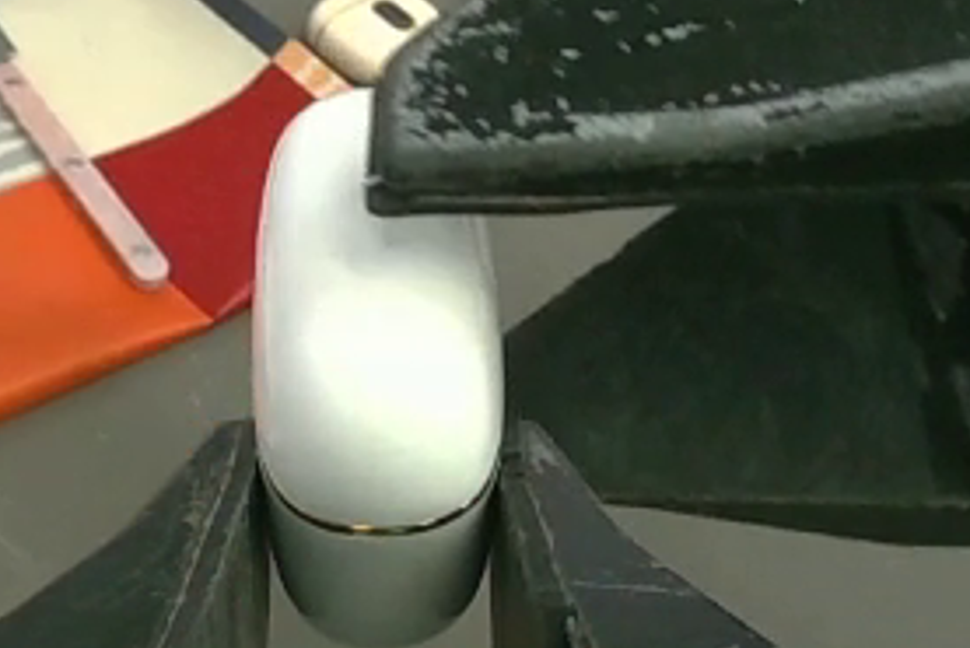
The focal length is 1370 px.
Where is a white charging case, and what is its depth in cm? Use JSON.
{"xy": [372, 306], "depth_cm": 11.5}
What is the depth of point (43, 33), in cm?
52.1
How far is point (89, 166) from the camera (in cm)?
47.0
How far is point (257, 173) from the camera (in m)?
0.484
